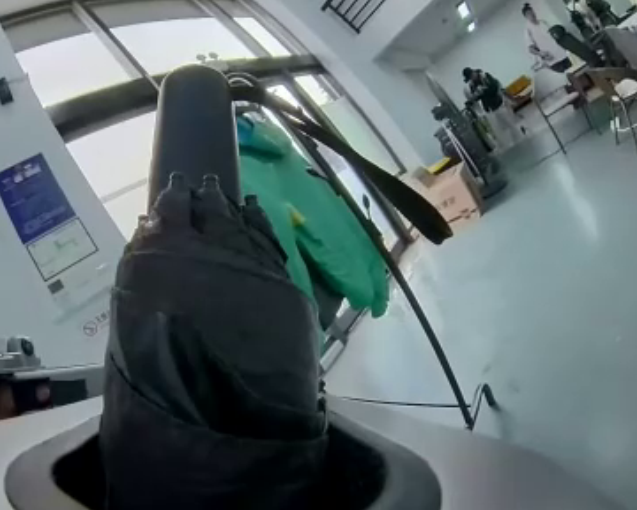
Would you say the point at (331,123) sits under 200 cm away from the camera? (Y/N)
N

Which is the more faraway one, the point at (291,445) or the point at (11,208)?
point at (11,208)

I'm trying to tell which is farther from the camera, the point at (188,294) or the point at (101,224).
point at (101,224)

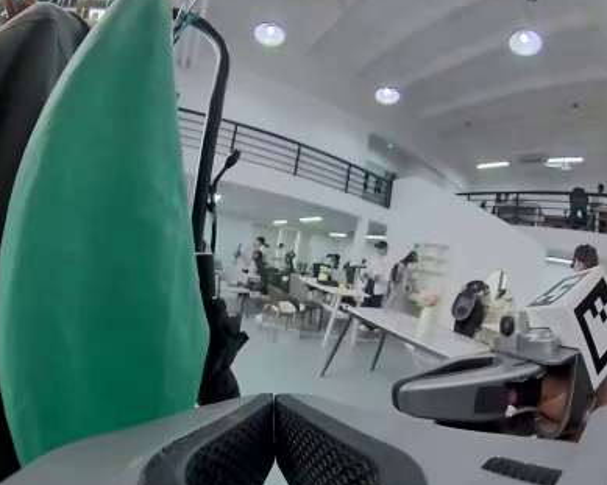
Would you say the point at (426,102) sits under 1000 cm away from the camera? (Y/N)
Y

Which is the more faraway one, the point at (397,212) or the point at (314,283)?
point at (397,212)

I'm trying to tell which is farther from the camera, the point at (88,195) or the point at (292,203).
point at (292,203)

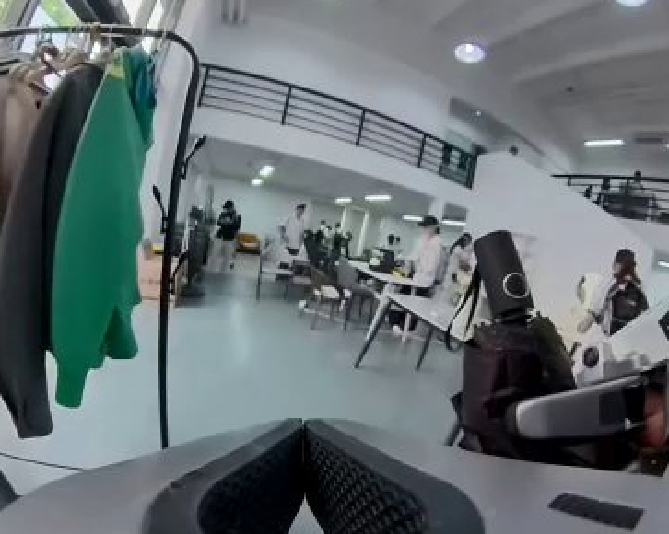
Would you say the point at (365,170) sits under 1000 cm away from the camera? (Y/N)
Y

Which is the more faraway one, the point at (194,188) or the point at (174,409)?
point at (194,188)

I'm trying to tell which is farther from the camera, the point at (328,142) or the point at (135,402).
point at (328,142)

